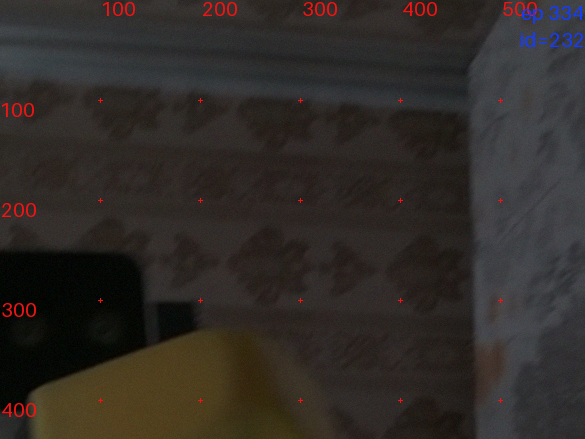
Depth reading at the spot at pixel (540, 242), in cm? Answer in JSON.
{"result_cm": 50.2}
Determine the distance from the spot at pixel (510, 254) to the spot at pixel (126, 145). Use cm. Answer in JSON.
{"result_cm": 35.8}
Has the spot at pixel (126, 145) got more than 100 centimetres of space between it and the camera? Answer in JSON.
{"result": false}
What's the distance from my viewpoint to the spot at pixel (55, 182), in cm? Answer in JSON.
{"result_cm": 73.5}
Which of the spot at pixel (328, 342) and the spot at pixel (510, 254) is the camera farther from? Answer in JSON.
{"result": "spot at pixel (328, 342)"}
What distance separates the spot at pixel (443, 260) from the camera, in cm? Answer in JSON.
{"result_cm": 73.8}
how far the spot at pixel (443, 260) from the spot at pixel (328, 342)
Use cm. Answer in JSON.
{"result_cm": 12.6}
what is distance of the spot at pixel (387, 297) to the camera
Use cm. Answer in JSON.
{"result_cm": 72.6}
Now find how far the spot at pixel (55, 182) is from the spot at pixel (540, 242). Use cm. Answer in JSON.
{"result_cm": 42.4}
